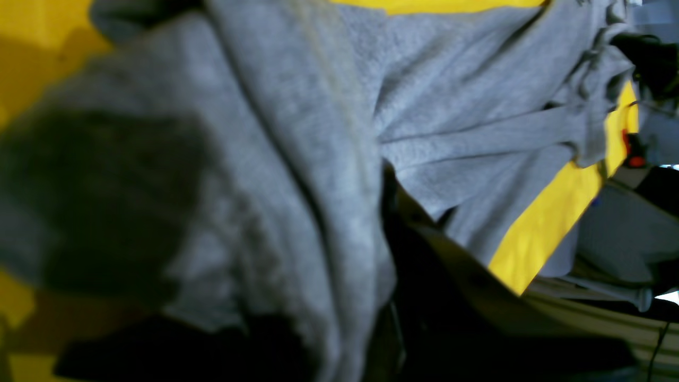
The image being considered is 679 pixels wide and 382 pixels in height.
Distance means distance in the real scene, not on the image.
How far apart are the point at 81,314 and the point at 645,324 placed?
1.488ft

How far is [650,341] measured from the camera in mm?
278

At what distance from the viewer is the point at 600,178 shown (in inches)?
18.91

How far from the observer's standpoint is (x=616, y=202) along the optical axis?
46.13 inches

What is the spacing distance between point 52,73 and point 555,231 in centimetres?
43.4

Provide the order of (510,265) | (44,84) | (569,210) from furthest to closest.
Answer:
1. (569,210)
2. (510,265)
3. (44,84)

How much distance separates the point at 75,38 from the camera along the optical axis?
7.8 cm

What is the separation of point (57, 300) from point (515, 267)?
0.308 meters

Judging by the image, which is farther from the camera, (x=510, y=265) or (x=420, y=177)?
(x=510, y=265)

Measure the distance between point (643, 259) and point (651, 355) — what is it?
125.1 centimetres

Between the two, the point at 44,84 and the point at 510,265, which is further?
the point at 510,265

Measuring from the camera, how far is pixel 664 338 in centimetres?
27.7

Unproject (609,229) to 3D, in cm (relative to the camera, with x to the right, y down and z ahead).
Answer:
(111.9, 14.9, 120.3)

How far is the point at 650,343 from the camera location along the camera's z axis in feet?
0.908

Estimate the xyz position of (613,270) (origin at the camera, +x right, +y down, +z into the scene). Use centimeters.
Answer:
(114.3, 32.6, 120.9)

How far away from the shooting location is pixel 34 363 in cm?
7.6

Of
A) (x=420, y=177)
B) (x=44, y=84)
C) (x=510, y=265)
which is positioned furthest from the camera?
(x=510, y=265)

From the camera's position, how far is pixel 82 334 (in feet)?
0.260

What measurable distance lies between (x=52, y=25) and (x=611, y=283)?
5.657 ft

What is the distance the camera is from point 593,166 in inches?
17.51

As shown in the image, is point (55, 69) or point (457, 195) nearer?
point (55, 69)

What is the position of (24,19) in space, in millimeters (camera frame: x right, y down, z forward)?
(-83, -45, 72)

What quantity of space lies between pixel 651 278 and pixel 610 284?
0.131 m
